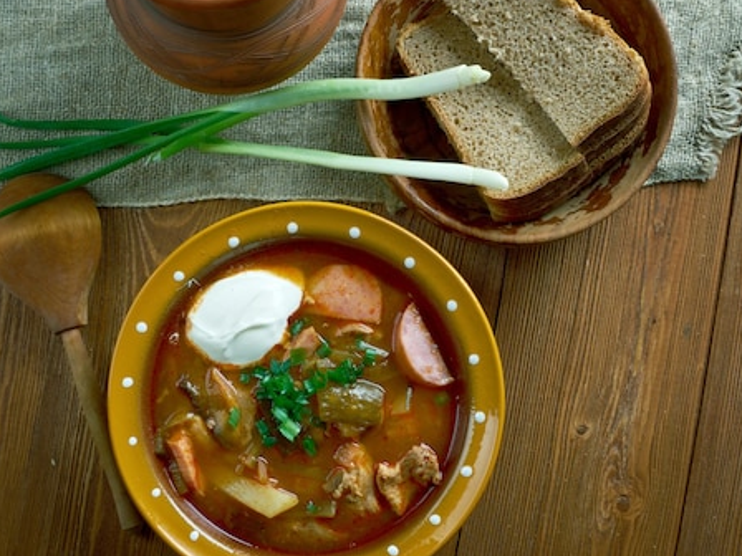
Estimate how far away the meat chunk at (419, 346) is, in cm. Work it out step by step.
Endpoints: (407, 305), (447, 387)
Physical size ≈ 4.7 cm
Apparent size = √((447 - 407)² + (387 - 305)²) = 91 px
Focal length ≈ 1220 px
Depth = focal length × physical size / apparent size = 1220 × 4.7 / 91 = 63.0 cm
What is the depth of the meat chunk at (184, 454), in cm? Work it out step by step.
Endpoints: (185, 414), (187, 492)
Physical size ≈ 4.1 cm
Apparent size = √((187 - 185)² + (492 - 414)²) = 78 px
Depth = focal length × physical size / apparent size = 1220 × 4.1 / 78 = 64.1 cm
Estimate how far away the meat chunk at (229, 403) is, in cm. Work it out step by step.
Endpoints: (220, 369), (226, 445)
Physical size ≈ 4.0 cm
Apparent size = √((226 - 220)² + (445 - 369)²) = 76 px
Depth = focal length × physical size / apparent size = 1220 × 4.0 / 76 = 64.2 cm
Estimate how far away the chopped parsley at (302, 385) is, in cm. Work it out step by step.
Endpoints: (358, 333), (267, 448)
Physical size ≈ 7.6 cm
Apparent size = √((358 - 267)² + (448 - 333)²) = 147 px
Depth = focal length × physical size / apparent size = 1220 × 7.6 / 147 = 63.1 cm
